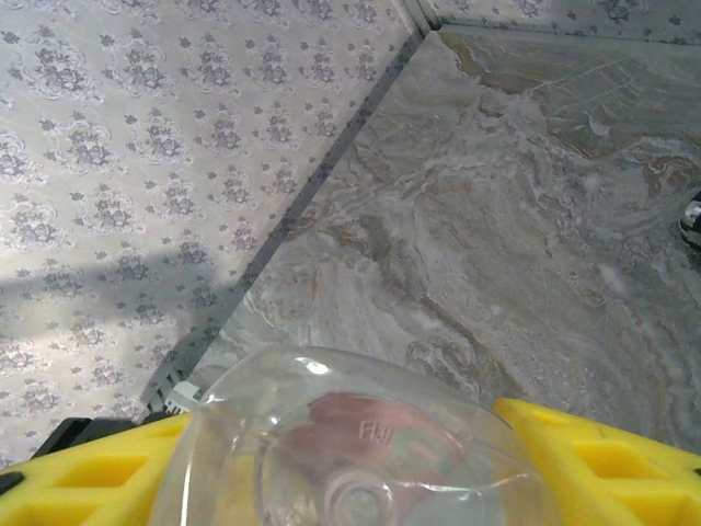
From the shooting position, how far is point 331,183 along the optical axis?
2.247ft

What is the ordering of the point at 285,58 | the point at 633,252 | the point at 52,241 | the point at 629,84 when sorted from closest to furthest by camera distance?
the point at 633,252 < the point at 629,84 < the point at 52,241 < the point at 285,58

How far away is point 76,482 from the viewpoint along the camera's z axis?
66 millimetres

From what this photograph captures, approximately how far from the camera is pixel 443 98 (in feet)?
2.04

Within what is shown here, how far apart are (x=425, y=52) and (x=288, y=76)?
0.744 ft

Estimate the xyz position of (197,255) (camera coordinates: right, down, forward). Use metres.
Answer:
(-0.240, -0.012, 0.664)

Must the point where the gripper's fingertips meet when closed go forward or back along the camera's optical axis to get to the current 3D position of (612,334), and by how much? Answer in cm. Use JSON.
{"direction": "forward", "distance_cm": 29.8}

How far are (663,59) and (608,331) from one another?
1.025 feet

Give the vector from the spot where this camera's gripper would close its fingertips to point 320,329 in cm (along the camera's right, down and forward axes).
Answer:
(-4.4, 5.4, 49.1)

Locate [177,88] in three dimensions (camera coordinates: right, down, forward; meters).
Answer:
(-0.222, -0.224, 0.542)

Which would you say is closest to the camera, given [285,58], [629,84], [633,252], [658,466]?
[658,466]

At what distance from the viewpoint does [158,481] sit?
0.06 meters

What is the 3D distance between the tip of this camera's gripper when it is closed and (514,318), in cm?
39.2

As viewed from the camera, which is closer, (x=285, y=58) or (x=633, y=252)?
(x=633, y=252)

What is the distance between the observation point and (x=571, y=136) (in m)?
0.49

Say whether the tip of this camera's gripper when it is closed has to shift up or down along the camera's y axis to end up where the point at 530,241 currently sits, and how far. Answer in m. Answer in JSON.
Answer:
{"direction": "up", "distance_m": 0.059}

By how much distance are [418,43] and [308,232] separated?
0.39 m

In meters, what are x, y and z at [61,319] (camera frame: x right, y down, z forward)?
(-0.396, 0.076, 0.578)

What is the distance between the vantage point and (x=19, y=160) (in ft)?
1.55

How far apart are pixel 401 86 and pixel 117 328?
575mm

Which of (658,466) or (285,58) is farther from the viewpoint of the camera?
(285,58)

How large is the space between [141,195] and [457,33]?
0.53 metres

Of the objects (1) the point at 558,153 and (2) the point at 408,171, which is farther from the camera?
(2) the point at 408,171

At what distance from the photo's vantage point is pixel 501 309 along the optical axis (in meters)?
0.46

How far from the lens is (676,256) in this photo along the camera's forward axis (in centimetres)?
38.7

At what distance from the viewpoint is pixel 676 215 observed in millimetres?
400

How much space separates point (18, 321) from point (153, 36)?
397 millimetres
